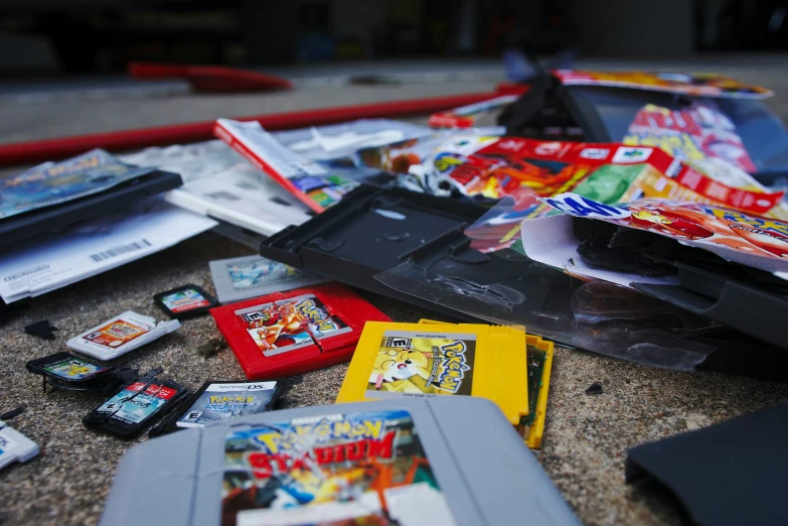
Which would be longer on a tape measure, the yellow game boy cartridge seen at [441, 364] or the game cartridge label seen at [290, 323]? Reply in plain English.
The yellow game boy cartridge, in real size.
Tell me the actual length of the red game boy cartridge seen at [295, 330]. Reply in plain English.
I'd guess 0.065 m.
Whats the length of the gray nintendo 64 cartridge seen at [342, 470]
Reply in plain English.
Roughly 0.122 m.
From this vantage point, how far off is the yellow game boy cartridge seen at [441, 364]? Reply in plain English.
It's 0.304 m away.
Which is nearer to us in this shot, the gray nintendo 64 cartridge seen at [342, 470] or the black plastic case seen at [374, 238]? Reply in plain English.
The gray nintendo 64 cartridge is closer.
